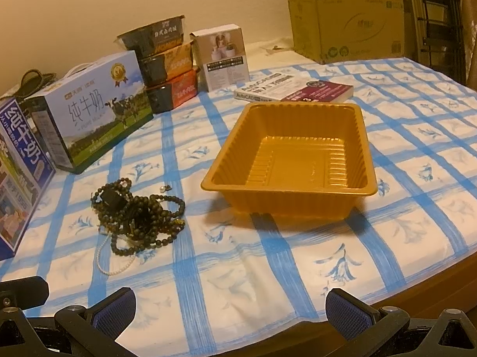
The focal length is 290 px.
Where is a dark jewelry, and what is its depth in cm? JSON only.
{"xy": [136, 217], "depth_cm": 39.6}
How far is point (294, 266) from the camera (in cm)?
32.7
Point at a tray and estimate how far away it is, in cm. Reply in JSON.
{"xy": [293, 159], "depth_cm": 48.1}
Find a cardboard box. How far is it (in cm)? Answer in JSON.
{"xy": [345, 7], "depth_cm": 76.1}
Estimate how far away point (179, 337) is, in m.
0.290
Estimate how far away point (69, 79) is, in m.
0.517
